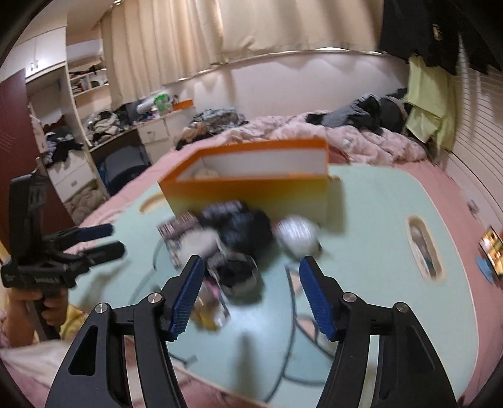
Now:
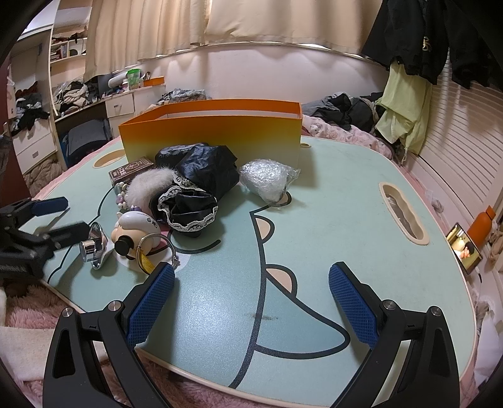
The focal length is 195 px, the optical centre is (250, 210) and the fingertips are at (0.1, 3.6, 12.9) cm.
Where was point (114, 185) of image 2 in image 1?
[164, 241]
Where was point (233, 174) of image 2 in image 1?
[268, 234]
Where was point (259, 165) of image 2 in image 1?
[290, 224]
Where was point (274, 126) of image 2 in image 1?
[301, 185]
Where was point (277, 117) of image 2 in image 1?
[303, 178]
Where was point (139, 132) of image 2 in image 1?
[178, 189]
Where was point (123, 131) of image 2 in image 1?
[163, 187]
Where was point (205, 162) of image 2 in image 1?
[243, 231]
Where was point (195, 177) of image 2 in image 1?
[236, 244]
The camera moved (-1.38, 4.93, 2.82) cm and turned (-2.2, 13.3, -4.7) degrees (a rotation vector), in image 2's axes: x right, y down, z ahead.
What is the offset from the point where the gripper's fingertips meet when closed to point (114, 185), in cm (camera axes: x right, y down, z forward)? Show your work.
Same point in image 1: (164, 241)
Lens distortion: too large to triangulate
Depth by eye ≈ 18.1 cm
Right of the camera ≈ -15.5 cm
Down from the camera ≈ -2.9 cm
From the fingertips = (right, down, depth) - fingertips = (-15.5, -2.9, 18.1) - (0.1, 3.6, 12.9) = (-15.6, -6.5, 5.2) cm
Between the fingers? no
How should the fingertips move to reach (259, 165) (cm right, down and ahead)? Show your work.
Same point in image 1: (290, 224)
Lens distortion: small
With the camera's turn undone = (290, 224) rotated by (2.2, -13.3, 4.7) degrees = (243, 218)
Parallax in y = 218 - 165 = 53 px
Pixels from centre = 218 - 210 = 8 px
Depth = (focal length × move down - pixels from centre × move ahead) / parallax = (195 × 4.93 - 8 × 2.82) / 53 = (961.35 - 22.56) / 53 = 938.79 / 53 = 17.7 cm
Right of the camera = (x - centre x) × depth / focal length = (259 - 250) × 17.7 / 195 = 0.8 cm
Down from the camera = (y - centre y) × depth / focal length = (165 - 210) × 17.7 / 195 = -4.1 cm
From the fingertips = (right, down, depth) - fingertips = (0.8, -4.1, 17.7) - (0.1, 3.6, 12.9) = (0.7, -7.7, 4.8) cm
Between the fingers? no
